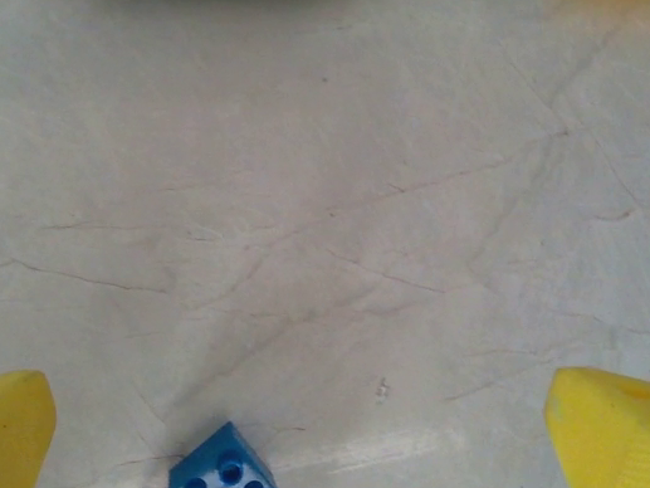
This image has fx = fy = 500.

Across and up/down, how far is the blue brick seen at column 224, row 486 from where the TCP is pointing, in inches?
left 1.0 in, then down 3.9 in
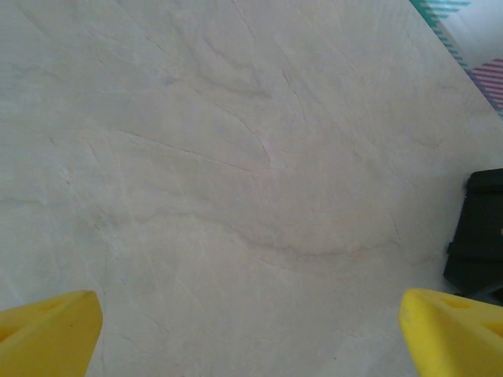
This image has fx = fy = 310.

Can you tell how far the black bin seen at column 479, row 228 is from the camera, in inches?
about 13.4 in
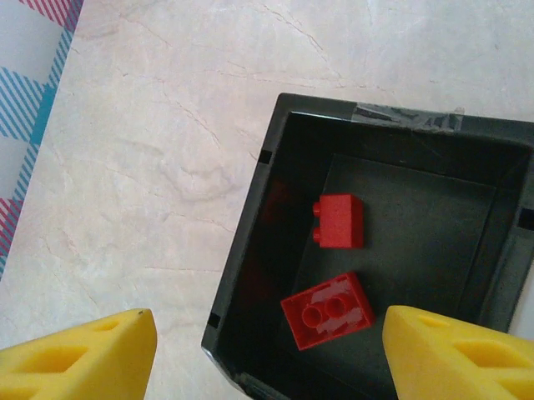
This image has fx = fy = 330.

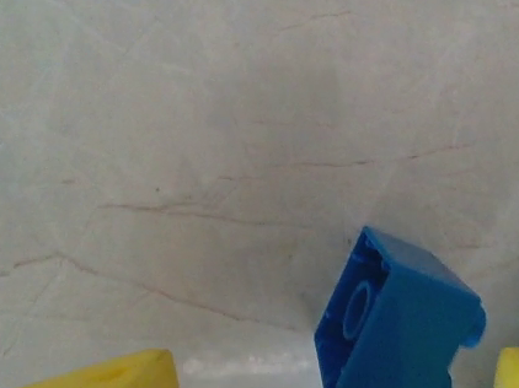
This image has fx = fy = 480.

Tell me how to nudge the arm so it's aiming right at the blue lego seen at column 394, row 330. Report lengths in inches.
right 0.4 in, then up 0.4 in
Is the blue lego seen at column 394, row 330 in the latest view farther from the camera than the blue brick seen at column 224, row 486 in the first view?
no
